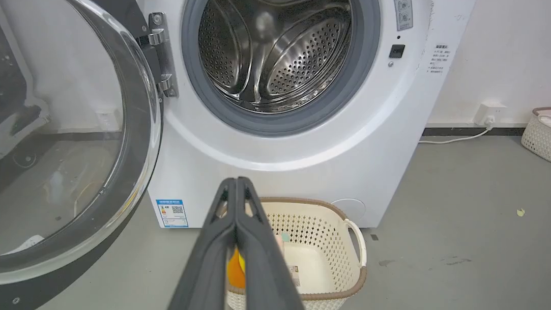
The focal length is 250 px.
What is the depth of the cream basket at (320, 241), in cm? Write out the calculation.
True span ≈ 23.9 cm
Edges: (303, 199), (345, 300)
Apparent span = √((345 − 303)² + (300 − 199)²) = 109 px
Distance from the camera = focal length × true span / apparent span = 250 × 23.9 / 109 = 54.8 cm
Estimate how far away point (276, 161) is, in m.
0.57
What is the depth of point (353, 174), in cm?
56.3
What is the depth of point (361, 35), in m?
0.41
